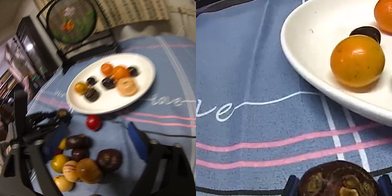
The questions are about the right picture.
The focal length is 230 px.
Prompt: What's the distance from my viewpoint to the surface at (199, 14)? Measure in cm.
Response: About 38.7cm

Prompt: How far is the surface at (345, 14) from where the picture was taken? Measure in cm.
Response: About 24.6cm

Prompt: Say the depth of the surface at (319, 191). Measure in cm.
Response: About 9.6cm

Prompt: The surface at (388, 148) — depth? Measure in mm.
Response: About 126mm

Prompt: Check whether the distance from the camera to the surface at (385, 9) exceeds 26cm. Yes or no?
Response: No

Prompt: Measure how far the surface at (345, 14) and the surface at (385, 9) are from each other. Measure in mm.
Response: About 58mm

